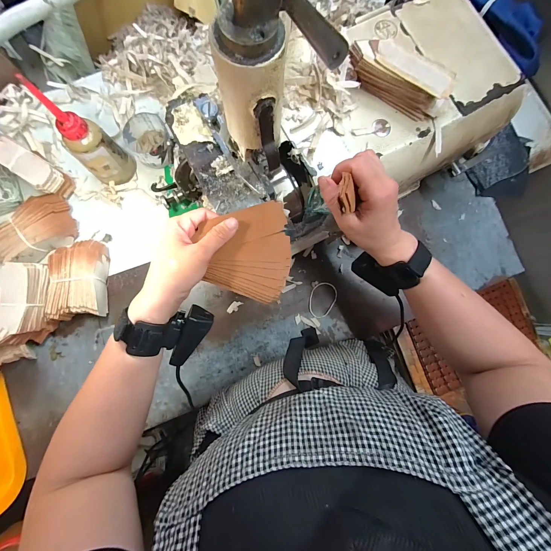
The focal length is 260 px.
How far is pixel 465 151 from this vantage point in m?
0.41

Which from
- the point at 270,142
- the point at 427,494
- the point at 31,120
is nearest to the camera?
the point at 427,494

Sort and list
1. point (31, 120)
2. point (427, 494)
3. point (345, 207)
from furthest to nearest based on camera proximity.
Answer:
point (31, 120) → point (345, 207) → point (427, 494)

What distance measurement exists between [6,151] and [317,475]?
0.59 metres

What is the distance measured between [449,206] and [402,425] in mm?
419

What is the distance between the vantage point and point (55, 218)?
41.1 centimetres

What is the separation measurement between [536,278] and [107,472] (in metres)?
0.91

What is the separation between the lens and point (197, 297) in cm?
45.1

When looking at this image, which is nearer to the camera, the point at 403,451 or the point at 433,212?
the point at 403,451

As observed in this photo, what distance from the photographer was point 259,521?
16.3cm

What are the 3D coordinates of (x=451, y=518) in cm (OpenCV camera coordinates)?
(10.4, 14.4, 15.6)

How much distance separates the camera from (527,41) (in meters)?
0.42

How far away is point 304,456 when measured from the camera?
187mm

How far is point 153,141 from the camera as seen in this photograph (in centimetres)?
46.0

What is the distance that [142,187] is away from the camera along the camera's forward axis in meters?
0.46

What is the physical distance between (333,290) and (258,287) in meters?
0.20

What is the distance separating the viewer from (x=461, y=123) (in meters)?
0.35

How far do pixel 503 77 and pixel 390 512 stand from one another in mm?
510

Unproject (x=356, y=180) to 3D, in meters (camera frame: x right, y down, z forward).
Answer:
(0.083, -0.097, 0.271)

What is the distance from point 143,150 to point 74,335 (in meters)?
0.33

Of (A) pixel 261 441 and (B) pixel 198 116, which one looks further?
(B) pixel 198 116

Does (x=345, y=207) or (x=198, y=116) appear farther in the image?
(x=198, y=116)

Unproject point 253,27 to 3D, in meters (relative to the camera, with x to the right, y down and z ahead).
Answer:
(-0.013, -0.148, 0.157)
